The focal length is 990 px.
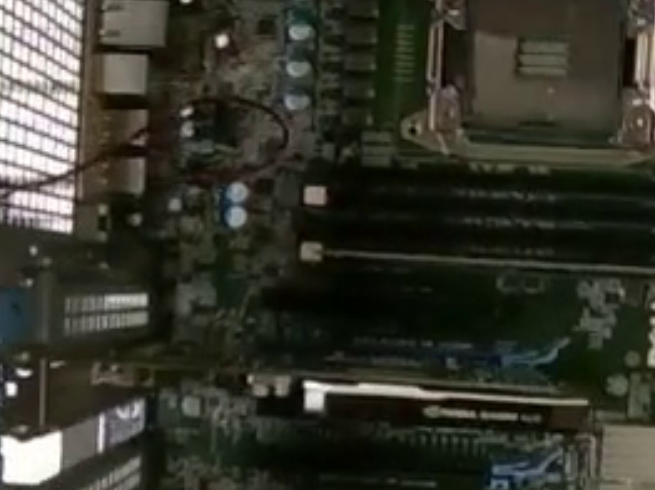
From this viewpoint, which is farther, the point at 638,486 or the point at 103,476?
the point at 638,486

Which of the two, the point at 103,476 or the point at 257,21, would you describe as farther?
the point at 257,21

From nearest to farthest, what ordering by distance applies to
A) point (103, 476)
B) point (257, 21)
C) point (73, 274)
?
point (73, 274) < point (103, 476) < point (257, 21)

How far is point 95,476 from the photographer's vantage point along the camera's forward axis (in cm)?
32.6

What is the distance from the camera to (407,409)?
30.7cm

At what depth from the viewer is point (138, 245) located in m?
0.381

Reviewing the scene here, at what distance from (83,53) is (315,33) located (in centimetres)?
8.8

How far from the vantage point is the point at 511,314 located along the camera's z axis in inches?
14.67

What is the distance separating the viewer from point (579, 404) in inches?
11.95

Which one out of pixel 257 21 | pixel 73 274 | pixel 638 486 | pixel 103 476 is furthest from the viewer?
pixel 257 21

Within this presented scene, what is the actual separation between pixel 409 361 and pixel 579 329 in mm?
66

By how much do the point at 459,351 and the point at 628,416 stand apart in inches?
2.71

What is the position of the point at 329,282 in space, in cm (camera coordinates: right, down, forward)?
(0.1, 1.5, 37.8)

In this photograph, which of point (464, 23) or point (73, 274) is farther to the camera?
point (464, 23)

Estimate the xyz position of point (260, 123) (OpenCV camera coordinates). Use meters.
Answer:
(-0.025, -0.046, 0.384)

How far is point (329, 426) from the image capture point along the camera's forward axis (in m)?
0.377

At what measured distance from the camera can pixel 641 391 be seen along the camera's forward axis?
367mm

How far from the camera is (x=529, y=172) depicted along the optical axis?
1.222ft

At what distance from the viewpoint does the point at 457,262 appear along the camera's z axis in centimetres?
37.3

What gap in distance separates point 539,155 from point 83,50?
169mm

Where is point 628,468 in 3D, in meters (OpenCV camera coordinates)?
(0.113, 0.084, 0.360)

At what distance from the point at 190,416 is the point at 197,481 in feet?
0.084

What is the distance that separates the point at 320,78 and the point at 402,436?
0.141 meters
